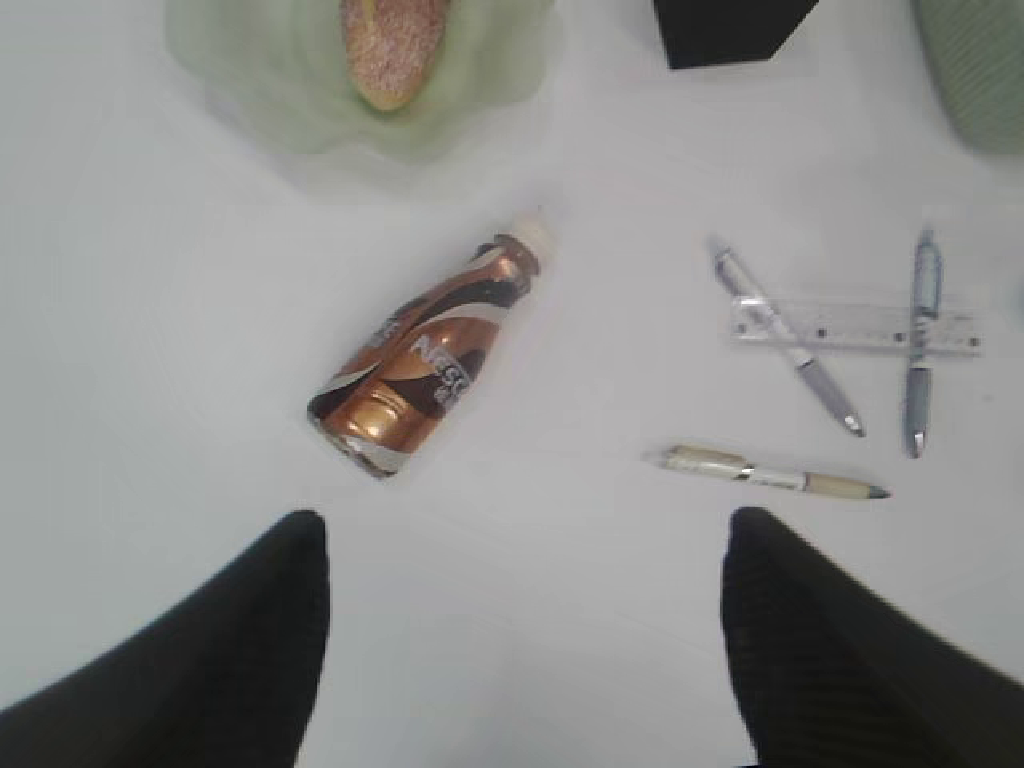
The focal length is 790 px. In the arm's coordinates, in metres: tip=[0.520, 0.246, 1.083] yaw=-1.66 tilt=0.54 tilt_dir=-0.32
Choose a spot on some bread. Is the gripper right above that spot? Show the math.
Bread: pixel (392, 36)
Going straight down, the gripper lands at: (440, 504)
Gap right in the picture ≈ -0.033 m
Gap up in the picture ≈ 0.251 m
Picture right, in the arm's axes = (cos(yaw), sin(yaw)) = (cos(-1.66), sin(-1.66)) = (-0.089, -0.996)
Picture up, in the arm's axes = (-sin(yaw), cos(yaw)) = (0.996, -0.089)
Move = gap right × picture right + gap up × picture up = -0.033 × (-0.089, -0.996) + 0.251 × (0.996, -0.089) = (0.253, 0.011) m
Target = tip + move = (0.520, 0.246) + (0.253, 0.011) = (0.773, 0.257) m
Distance to move = √(0.253² + 0.011²) = 0.253 m
Lined up (within 0.02 m)? 0.253 ≥ 0.02, so no
